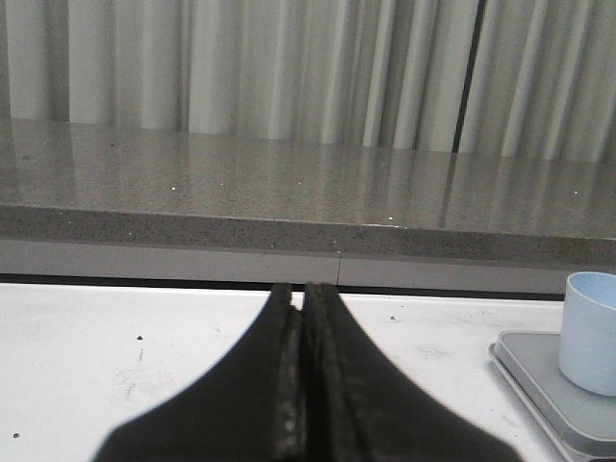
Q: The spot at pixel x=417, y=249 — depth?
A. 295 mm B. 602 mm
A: B
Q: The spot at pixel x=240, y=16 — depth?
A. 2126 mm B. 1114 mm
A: B
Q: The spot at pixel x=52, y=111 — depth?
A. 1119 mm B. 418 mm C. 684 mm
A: A
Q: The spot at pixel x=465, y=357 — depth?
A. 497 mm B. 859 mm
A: A
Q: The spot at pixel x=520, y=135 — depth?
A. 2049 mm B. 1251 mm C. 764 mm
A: B
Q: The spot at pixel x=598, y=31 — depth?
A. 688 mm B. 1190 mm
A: B
